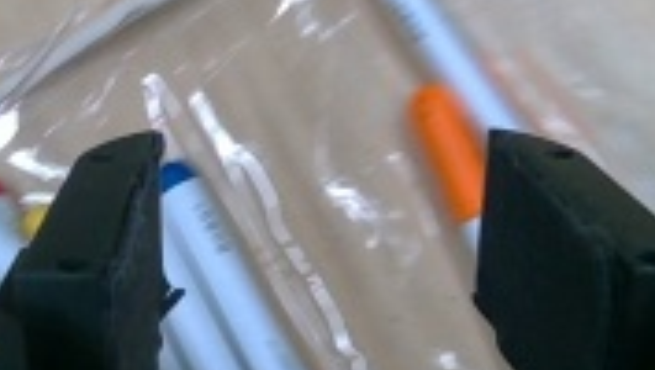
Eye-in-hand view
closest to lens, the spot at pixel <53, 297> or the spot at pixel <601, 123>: the spot at pixel <53, 297>
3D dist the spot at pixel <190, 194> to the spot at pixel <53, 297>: 19.0 centimeters
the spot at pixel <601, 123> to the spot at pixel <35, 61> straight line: 19.7 centimeters
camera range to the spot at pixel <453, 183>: 26.3 centimeters
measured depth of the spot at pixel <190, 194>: 25.5 centimeters
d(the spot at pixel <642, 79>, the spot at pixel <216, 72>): 14.8 centimeters
